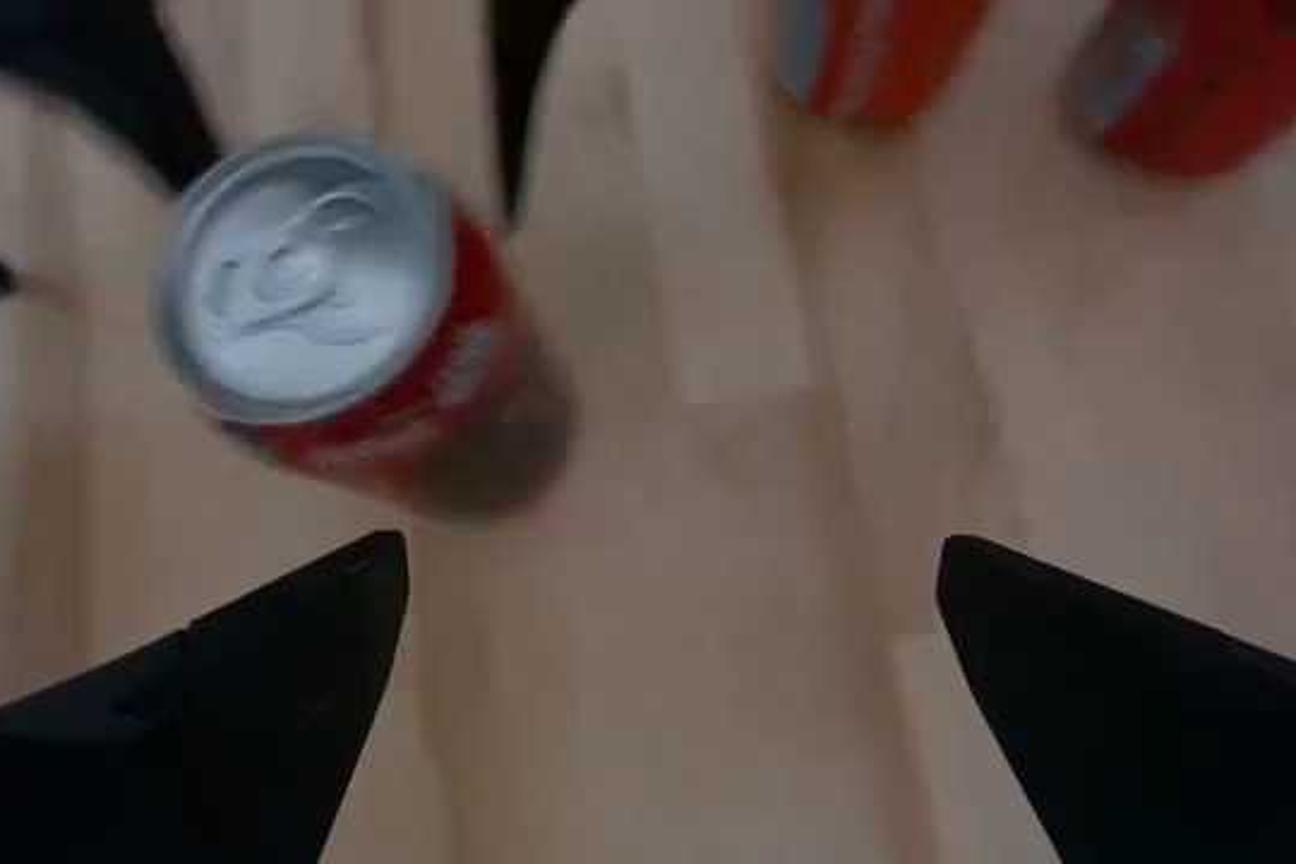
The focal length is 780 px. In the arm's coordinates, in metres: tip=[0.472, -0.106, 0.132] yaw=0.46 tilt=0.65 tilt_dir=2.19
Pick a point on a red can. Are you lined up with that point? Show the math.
Red can: pixel (1198, 73)
Where the gripper would land if lowered straight down: (697, 628)
Offset right in the image ≈ 0.136 m
Offset up in the image ≈ 0.137 m
Image right, in the arm's axes = (cos(yaw), sin(yaw)) = (cos(0.46), sin(0.46)) = (0.896, 0.444)
Image up, in the arm's axes = (-sin(yaw), cos(yaw)) = (-0.444, 0.896)
Move = offset right × image right + offset up × image up = 0.136 × (0.896, 0.444) + 0.137 × (-0.444, 0.896) = (0.061, 0.183) m
Goal = tip + move = (0.472, -0.106) + (0.061, 0.183) = (0.533, 0.077) m
Distance to move = √(0.061² + 0.183²) = 0.193 m
Lined up (within 0.02 m)? 0.193 ≥ 0.02, so no
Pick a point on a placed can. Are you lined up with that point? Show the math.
Placed can: pixel (346, 334)
Where the gripper would land if lowered straight down: (697, 628)
Offset right in the image ≈ -0.054 m
Offset up in the image ≈ 0.039 m
Image right, in the arm's axes = (cos(yaw), sin(yaw)) = (cos(0.46), sin(0.46)) = (0.896, 0.444)
Image up, in the arm's axes = (-sin(yaw), cos(yaw)) = (-0.444, 0.896)
Move = offset right × image right + offset up × image up = -0.054 × (0.896, 0.444) + 0.039 × (-0.444, 0.896) = (-0.066, 0.011) m
Goal = tip + move = (0.472, -0.106) + (-0.066, 0.011) = (0.406, -0.095) m
Distance to move = √((-0.066)² + 0.011²) = 0.067 m
Lined up (within 0.02 m)? 0.067 ≥ 0.02, so no
